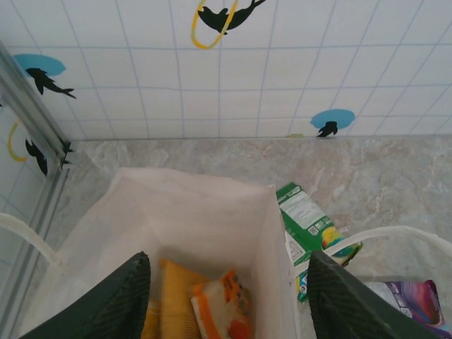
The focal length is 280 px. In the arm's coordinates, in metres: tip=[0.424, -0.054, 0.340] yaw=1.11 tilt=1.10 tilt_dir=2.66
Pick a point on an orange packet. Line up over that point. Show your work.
Orange packet: at (224, 311)
Where the gripper would land: (221, 333)
Offset right in the image: about 0.004 m
Offset up in the image: about 0.021 m
Image right, in the arm's axes = (cos(yaw), sin(yaw)) = (cos(1.11), sin(1.11)) = (0.445, 0.896)
Image up, in the arm's axes = (-sin(yaw), cos(yaw)) = (-0.896, 0.445)
Move = offset right * image right + offset up * image up = 0.004 * (0.445, 0.896) + 0.021 * (-0.896, 0.445) = (-0.017, 0.013) m
New position = tip + move = (0.424, -0.054) + (-0.017, 0.013) = (0.407, -0.041) m
Length of the move = sqrt((-0.017)^2 + 0.013^2) = 0.021 m
Lined up to begin with (within 0.02 m)? 0.021 >= 0.02, so no
